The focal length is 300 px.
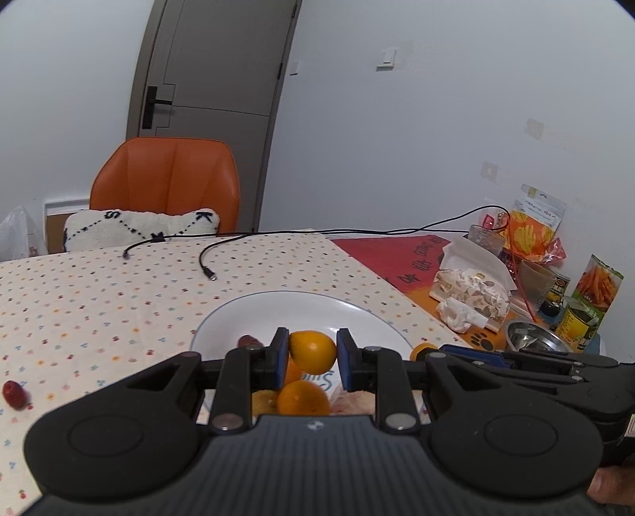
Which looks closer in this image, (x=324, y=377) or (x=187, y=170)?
(x=324, y=377)

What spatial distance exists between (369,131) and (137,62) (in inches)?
49.83

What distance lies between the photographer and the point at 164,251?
0.449 metres

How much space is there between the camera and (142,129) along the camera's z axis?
126.8 centimetres

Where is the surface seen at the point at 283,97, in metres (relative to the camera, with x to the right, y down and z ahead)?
(-0.195, -1.032, 1.599)

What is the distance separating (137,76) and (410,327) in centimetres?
167.9

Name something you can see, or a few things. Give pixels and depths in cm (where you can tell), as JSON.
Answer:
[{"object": "orange chair", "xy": [167, 179], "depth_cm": 81.5}, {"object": "white plate", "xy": [357, 314], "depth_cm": 33.0}, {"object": "black cable", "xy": [209, 272]}, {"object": "yellow-orange citrus fruit", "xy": [312, 349], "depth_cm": 14.1}, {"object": "kiwi", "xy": [264, 399], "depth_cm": 20.7}, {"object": "red date", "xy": [248, 341]}]

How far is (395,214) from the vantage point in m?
1.084

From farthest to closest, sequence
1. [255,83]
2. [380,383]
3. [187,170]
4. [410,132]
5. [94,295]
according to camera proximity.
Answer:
[255,83] > [410,132] > [187,170] > [94,295] > [380,383]

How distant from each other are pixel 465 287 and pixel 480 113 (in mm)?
658

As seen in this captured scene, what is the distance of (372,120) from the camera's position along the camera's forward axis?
1.101 meters

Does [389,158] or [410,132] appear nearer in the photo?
[410,132]

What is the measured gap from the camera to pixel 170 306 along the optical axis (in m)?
0.326

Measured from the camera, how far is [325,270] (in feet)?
1.635

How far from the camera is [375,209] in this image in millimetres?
1162

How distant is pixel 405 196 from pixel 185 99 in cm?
127.5

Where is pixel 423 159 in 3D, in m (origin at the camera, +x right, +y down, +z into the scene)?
(0.380, -0.376, 0.951)

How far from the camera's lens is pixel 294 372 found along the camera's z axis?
0.230m
